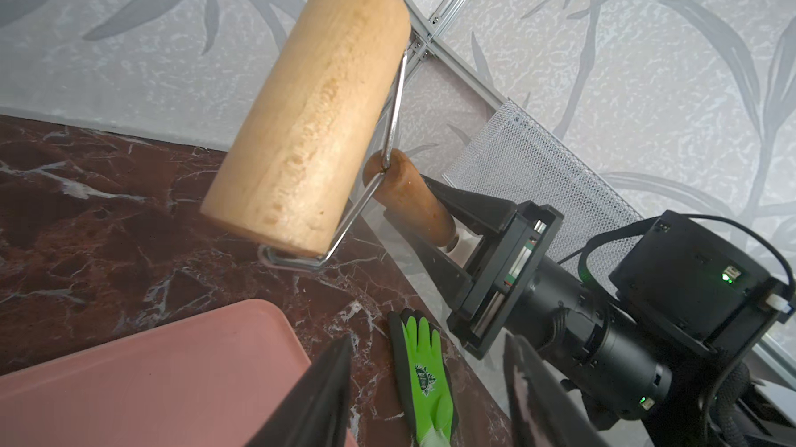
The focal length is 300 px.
- In tool terms, how much left/right and up/down until the tool tip points at the pink tray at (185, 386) (mm)? Roughly is fine.
- 207 millimetres left / 174 millimetres down
